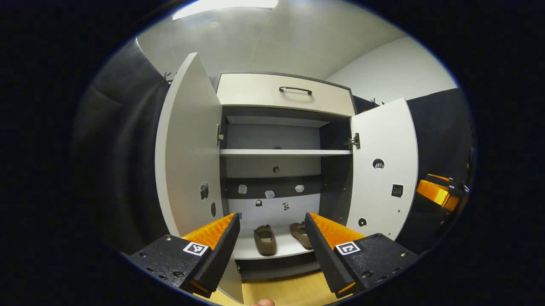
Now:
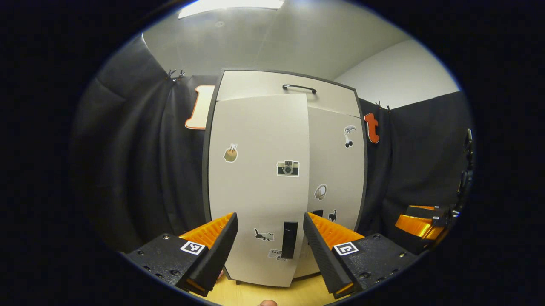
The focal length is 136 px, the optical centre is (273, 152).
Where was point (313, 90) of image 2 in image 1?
[309, 91]
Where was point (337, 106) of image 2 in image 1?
[333, 107]
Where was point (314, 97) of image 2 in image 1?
[309, 99]
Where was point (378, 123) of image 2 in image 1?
hidden
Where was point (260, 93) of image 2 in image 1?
[258, 96]
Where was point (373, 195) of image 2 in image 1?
hidden
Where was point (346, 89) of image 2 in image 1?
[341, 88]
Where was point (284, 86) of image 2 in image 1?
[281, 88]
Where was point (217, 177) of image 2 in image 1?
moved
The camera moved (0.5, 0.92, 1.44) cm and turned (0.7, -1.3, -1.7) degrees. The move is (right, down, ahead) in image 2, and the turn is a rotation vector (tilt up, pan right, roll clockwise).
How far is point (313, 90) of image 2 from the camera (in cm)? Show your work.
In image 1: (309, 91)
Lens distortion: too large to triangulate
Estimated depth ≈ 40.3 cm
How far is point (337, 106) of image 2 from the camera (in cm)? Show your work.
In image 1: (333, 107)
Lens distortion: too large to triangulate
Estimated depth ≈ 42.4 cm
